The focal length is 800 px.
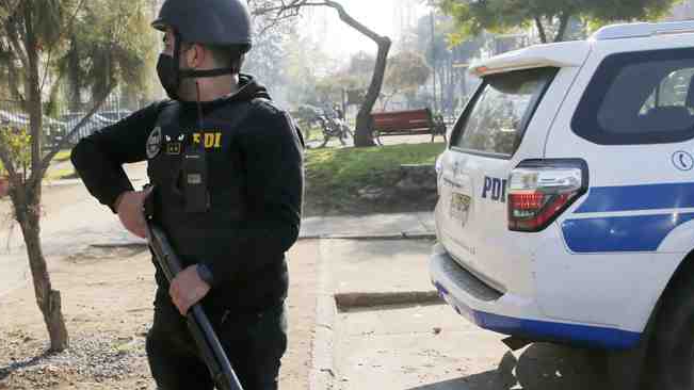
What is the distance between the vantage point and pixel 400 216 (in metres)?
10.6

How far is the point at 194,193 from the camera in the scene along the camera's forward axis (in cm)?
221

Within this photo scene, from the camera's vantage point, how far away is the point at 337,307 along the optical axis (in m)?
6.40

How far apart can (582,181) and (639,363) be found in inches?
33.9

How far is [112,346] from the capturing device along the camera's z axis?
4.98 metres

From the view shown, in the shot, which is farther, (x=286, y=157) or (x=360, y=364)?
(x=360, y=364)

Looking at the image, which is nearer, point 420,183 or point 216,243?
point 216,243

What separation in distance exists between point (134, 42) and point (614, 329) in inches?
124

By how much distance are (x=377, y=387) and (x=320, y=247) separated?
13.4 ft

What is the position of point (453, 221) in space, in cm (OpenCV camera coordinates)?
(58, 14, 435)

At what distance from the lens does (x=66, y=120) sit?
6.16 m

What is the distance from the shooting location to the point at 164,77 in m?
2.32

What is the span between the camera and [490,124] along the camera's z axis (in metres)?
4.31

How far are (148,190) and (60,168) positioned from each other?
2027cm

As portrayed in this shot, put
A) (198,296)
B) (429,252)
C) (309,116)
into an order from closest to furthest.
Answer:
(198,296) < (429,252) < (309,116)

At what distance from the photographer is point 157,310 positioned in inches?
97.1

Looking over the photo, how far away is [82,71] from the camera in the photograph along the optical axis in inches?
192

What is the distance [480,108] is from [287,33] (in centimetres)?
1832

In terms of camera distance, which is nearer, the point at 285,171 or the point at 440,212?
the point at 285,171

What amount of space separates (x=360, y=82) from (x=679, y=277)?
55.5 metres

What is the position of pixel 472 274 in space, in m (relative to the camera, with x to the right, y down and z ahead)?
(0.66, 0.41, 4.16)

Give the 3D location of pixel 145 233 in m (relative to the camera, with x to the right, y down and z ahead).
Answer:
(-0.60, 0.12, 2.38)

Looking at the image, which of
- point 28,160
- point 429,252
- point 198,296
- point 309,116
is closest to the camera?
point 198,296
